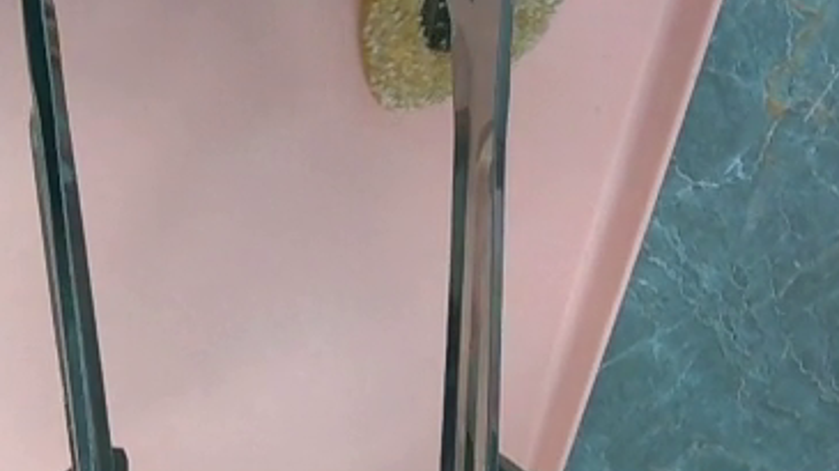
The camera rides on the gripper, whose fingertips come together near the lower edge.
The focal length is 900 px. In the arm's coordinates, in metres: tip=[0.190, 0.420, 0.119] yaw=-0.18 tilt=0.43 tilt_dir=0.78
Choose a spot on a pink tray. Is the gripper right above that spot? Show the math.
Pink tray: pixel (270, 221)
Where the gripper would land: (189, 235)
Error right in the image: about 0.021 m
Error up in the image: about 0.002 m
Image right, in the arm's axes = (cos(yaw), sin(yaw)) = (cos(-0.18), sin(-0.18)) = (0.984, -0.179)
Image up, in the arm's axes = (-sin(yaw), cos(yaw)) = (0.179, 0.984)
Move = error right * image right + error up * image up = 0.021 * (0.984, -0.179) + 0.002 * (0.179, 0.984) = (0.021, -0.002) m
New position = tip + move = (0.190, 0.420) + (0.021, -0.002) = (0.211, 0.418) m
Distance to move = sqrt(0.021^2 + (-0.002)^2) = 0.021 m
Lined up (within 0.02 m)? 0.021 >= 0.02, so no
